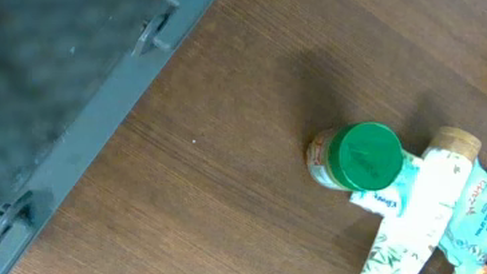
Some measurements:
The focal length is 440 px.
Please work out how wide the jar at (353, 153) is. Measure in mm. It's about 61 mm across.
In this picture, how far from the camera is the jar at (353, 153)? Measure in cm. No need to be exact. Depth: 41 cm.
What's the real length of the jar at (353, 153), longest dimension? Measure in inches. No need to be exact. About 4 in.
